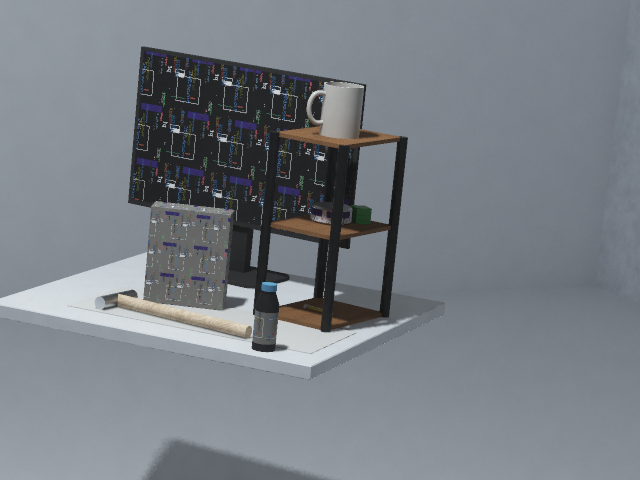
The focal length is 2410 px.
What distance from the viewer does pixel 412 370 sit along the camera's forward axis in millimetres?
7569

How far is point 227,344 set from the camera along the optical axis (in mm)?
4694

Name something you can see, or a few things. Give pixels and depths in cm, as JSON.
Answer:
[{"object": "cube", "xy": [361, 214], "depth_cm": 499.9}, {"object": "mug", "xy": [339, 110], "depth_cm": 487.7}]

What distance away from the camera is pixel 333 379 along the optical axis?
7.359 metres

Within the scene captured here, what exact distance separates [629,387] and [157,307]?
3.089m

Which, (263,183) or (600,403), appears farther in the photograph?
(600,403)

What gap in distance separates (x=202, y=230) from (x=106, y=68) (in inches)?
121.08

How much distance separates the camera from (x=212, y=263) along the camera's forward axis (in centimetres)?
495.1

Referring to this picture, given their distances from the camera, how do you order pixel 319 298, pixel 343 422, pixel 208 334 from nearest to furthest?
pixel 208 334 → pixel 319 298 → pixel 343 422

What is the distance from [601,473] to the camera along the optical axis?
662.5 centimetres

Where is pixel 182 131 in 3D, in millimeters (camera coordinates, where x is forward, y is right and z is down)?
(5344, -305, -240)

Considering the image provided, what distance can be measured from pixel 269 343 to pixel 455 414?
2.501 metres

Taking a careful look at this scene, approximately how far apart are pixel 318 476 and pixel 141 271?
1.253 meters

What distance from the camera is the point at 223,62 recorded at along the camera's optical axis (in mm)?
5269

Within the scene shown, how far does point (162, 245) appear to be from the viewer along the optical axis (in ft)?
16.254

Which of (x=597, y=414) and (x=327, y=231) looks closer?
(x=327, y=231)

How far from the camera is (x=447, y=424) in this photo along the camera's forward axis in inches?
274.54

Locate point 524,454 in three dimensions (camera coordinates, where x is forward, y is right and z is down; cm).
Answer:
(673.9, 57.1, 59.9)
